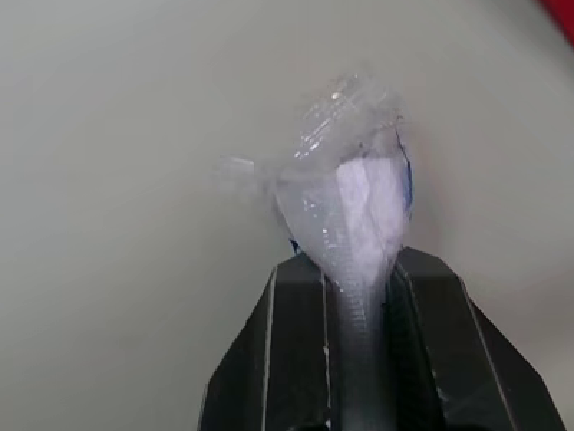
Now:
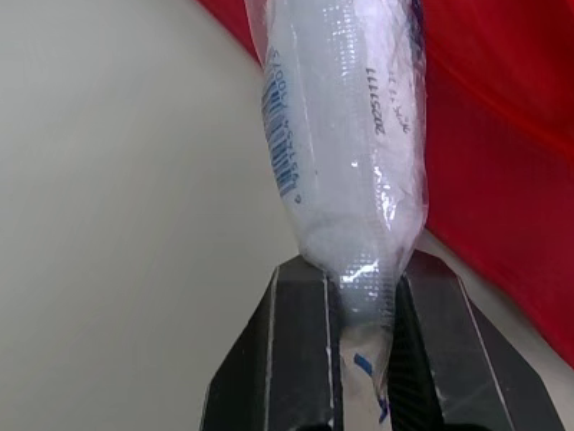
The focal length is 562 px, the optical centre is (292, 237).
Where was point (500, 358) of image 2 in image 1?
on the gripper
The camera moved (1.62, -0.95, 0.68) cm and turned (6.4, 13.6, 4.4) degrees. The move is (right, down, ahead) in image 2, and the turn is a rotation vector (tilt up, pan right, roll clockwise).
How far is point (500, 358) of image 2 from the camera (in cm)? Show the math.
In image 1: it moves with the camera, so can't triangulate
Depth ≈ 6.6 cm
